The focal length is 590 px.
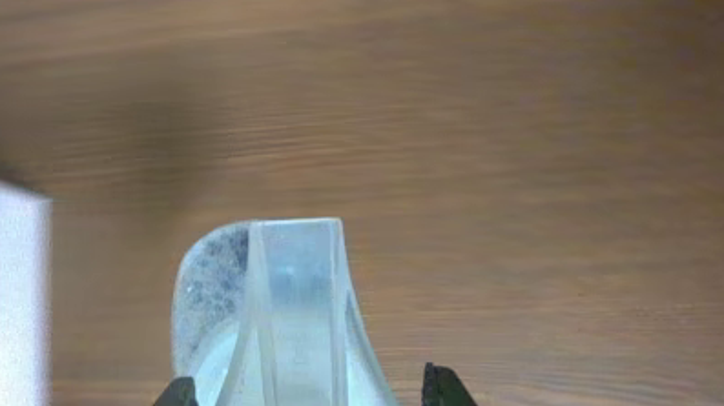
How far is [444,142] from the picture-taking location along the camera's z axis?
0.407 metres

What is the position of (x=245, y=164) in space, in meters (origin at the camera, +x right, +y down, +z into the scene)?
(-0.081, -0.027, 0.403)

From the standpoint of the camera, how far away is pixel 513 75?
0.415m

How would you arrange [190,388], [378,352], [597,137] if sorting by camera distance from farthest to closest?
[597,137], [378,352], [190,388]

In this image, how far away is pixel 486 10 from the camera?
1.388 feet

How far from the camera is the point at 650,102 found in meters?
0.413

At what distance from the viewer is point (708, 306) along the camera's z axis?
1.286 ft

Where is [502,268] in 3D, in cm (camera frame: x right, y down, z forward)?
(8.8, 4.2, 39.4)

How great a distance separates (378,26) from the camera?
42.0cm

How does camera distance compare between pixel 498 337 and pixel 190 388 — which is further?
pixel 498 337

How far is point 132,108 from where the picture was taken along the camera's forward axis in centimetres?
41.0

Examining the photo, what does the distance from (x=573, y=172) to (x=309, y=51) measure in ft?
0.638

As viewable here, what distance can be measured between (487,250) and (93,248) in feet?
0.874

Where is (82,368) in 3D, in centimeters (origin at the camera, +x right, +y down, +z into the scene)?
(-18.9, 11.3, 38.0)

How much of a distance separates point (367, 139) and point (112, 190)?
183 millimetres

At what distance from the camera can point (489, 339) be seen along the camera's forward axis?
387 mm

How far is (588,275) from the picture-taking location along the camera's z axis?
394 mm

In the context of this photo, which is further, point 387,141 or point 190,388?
point 387,141

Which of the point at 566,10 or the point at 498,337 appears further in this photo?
the point at 566,10

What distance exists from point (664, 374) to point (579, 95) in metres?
0.182

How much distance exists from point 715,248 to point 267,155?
0.950ft

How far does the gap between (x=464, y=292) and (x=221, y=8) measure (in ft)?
0.861

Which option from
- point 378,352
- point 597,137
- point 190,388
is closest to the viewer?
point 190,388
